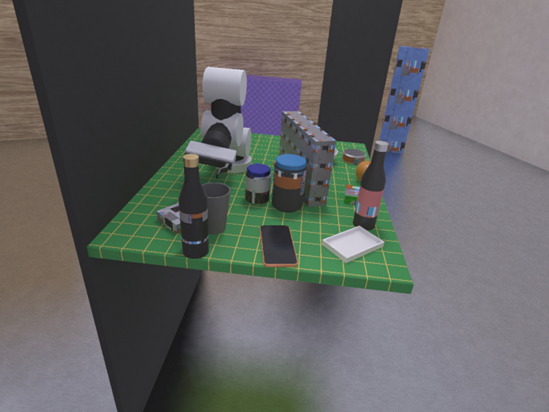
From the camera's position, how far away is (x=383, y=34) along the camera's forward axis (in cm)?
214.2

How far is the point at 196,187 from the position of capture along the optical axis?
73.5 centimetres

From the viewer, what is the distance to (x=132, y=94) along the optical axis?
0.956 meters

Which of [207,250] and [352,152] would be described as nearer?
[207,250]

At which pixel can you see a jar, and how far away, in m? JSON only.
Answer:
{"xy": [289, 182], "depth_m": 0.956}

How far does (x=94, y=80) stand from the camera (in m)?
0.780

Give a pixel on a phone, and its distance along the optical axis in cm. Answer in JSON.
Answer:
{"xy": [277, 246], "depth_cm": 85.1}

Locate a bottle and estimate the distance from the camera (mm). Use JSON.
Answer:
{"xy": [371, 189], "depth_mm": 896}

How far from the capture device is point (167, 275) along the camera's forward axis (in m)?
1.387

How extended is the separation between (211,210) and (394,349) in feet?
3.847

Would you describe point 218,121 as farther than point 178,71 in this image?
No

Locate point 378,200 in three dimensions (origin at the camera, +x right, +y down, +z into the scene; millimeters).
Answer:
(262, -15, 913)

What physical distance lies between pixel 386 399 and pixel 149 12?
153.7cm

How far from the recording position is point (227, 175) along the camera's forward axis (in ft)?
3.911

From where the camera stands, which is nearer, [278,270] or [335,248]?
[278,270]

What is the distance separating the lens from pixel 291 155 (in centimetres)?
99.8

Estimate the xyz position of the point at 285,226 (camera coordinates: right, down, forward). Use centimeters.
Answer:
(2.7, 5.2, 93.1)

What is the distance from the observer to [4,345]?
1.475 metres

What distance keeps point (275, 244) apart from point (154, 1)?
77.9cm

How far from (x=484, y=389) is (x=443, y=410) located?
22.6cm
